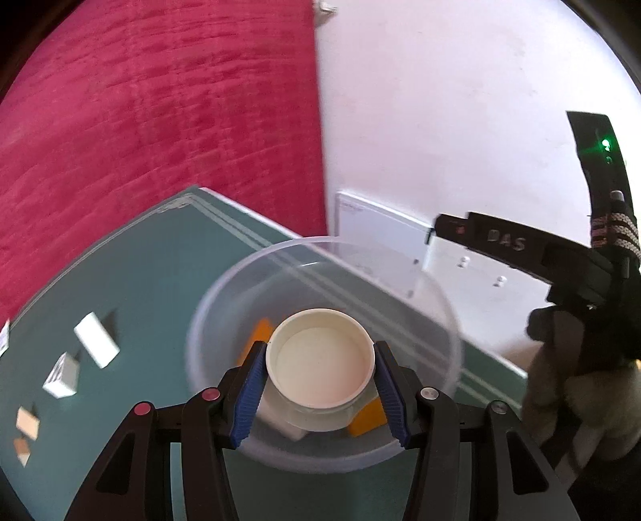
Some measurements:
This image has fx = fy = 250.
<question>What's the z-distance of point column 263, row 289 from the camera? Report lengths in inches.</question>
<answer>10.2</answer>
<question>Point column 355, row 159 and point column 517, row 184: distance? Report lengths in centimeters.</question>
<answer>54.8</answer>
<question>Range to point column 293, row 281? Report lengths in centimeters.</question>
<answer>27.5</answer>
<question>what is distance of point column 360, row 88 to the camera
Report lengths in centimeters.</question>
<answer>60.8</answer>
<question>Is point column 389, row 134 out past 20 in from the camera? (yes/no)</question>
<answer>yes</answer>
